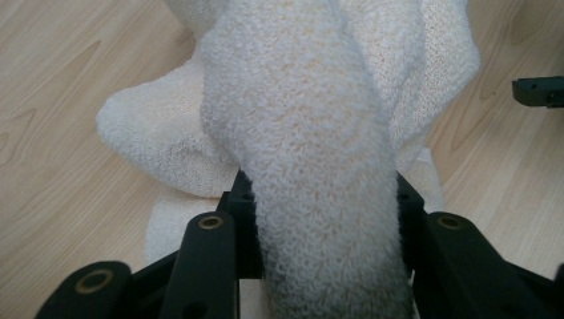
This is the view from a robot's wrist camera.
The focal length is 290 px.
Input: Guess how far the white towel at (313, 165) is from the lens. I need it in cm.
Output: 6.3 centimeters
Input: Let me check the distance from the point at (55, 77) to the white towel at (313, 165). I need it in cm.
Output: 25.0 centimeters
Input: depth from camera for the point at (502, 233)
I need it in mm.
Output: 203 millimeters
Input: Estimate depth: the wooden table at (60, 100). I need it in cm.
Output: 21.8 centimeters
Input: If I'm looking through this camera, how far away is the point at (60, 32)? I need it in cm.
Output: 22.9 centimeters
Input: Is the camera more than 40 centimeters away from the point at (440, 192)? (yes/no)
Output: no
